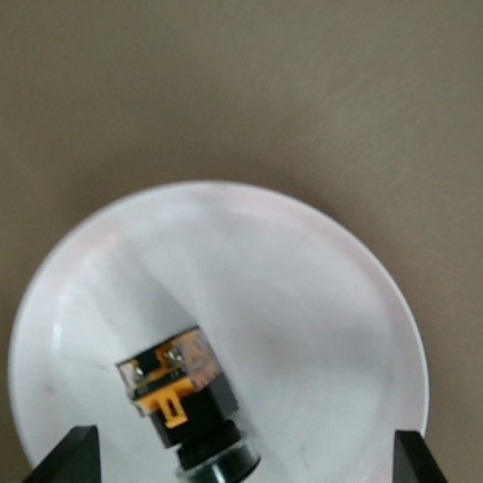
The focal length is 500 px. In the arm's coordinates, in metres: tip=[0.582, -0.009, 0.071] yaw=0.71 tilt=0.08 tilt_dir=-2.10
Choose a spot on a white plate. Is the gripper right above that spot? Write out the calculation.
White plate: at (308, 323)
Where the gripper would land: (270, 367)
Offset right in the image: about 0.017 m
Offset up in the image: about 0.022 m
Image right, in the arm's axes = (cos(yaw), sin(yaw)) = (cos(0.71), sin(0.71)) = (0.758, 0.652)
Image up, in the arm's axes = (-sin(yaw), cos(yaw)) = (-0.652, 0.758)
Move = offset right * image right + offset up * image up = 0.017 * (0.758, 0.652) + 0.022 * (-0.652, 0.758) = (-0.001, 0.028) m
Target = tip + move = (0.582, -0.009) + (-0.001, 0.028) = (0.581, 0.019) m
Length of the move = sqrt((-0.001)^2 + 0.028^2) = 0.028 m
Lined up (within 0.02 m)? 0.028 >= 0.02, so no
